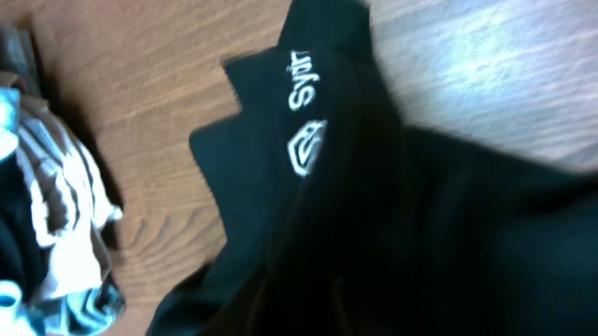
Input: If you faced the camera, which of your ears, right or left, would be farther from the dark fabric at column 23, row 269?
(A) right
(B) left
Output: B
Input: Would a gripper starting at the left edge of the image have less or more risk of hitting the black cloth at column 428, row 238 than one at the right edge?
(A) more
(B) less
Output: B
